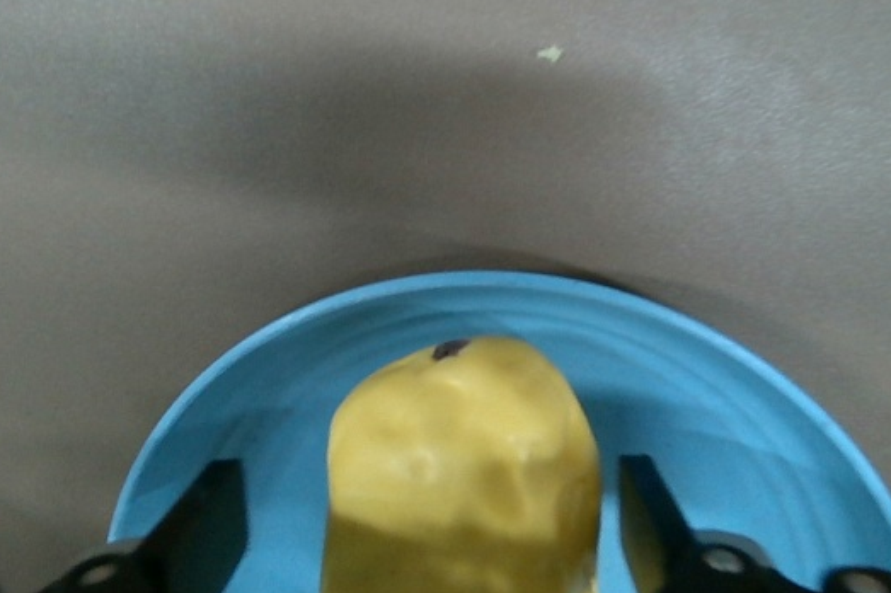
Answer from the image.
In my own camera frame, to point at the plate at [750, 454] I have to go up.
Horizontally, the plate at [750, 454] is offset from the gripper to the right.
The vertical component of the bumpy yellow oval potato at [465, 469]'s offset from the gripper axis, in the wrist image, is 22 millimeters up.
